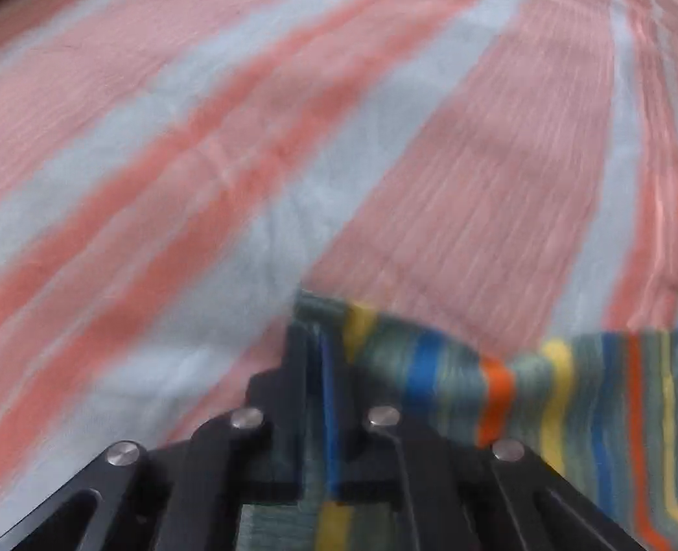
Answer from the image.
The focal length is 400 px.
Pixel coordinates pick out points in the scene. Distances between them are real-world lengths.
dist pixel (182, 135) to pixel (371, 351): 3.9 inches
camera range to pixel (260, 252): 4.8 inches
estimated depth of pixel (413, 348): 4.6 inches
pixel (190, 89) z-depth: 5.5 inches
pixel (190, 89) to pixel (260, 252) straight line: 3.0 inches
